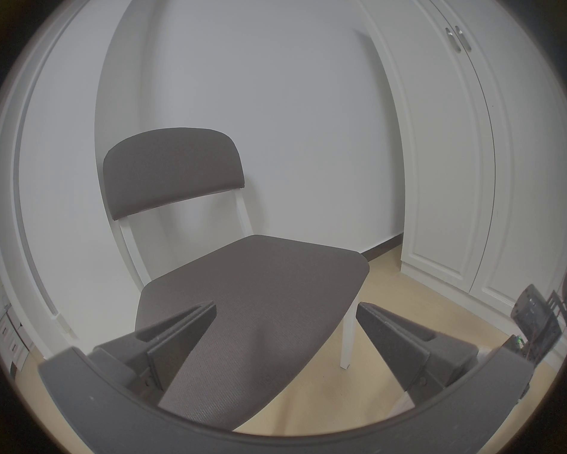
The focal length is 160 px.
What is the distance between the spot at (223, 140) and the spot at (265, 260), measured point to point (inches)? Reply in plain English. 15.1 inches or so.
Camera distance of the spot at (329, 349) (inches)? Reply in plain English. Approximately 18.3 inches.
What's the z-distance of the spot at (265, 260) from the camera (inches)? Reply in plain English. The spot at (265, 260) sits about 12.4 inches away.
How far away from the viewer does the spot at (197, 272) sit (inches)? Reply in plain English. Its depth is about 12.1 inches.
